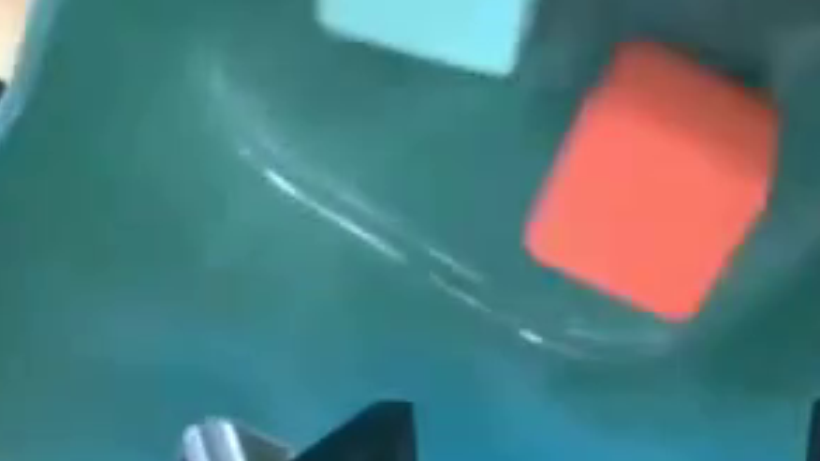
need width of the orange block at column 652, row 198
Answer:
It's about 1.2 inches across.
From the camera, how far is the orange block at column 652, row 198?
Answer:
It's about 5.7 inches away.
